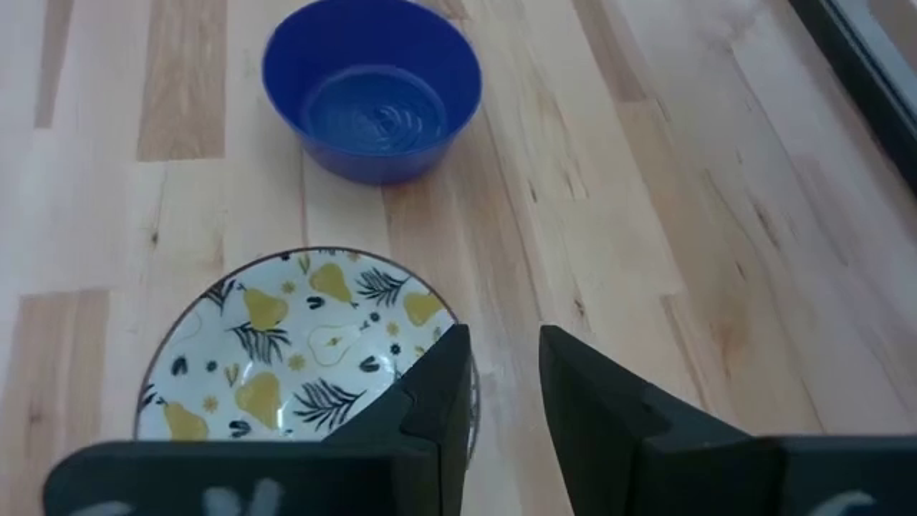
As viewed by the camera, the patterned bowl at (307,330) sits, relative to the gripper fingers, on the left.
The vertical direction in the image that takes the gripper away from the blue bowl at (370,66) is down.
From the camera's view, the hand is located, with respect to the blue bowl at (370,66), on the right.
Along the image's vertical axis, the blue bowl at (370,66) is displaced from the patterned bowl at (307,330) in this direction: up.
